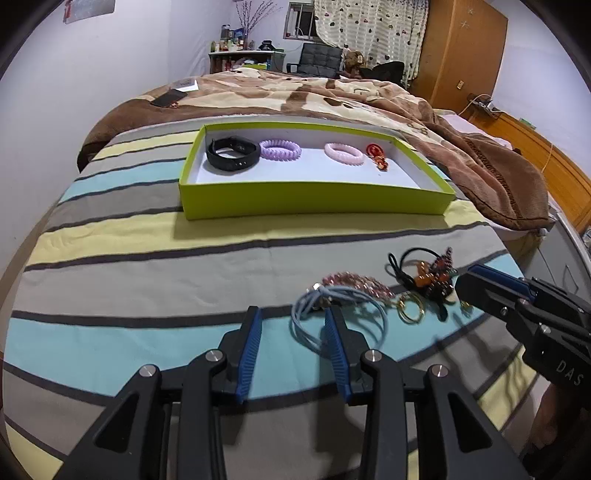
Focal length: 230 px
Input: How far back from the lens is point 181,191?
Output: ~147 mm.
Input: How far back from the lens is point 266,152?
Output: ~241 mm.
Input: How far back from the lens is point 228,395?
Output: ~64 mm.
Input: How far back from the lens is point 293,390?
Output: ~101 mm.
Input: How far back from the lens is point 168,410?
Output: ~60 mm.
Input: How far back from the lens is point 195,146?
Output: ~200 mm.
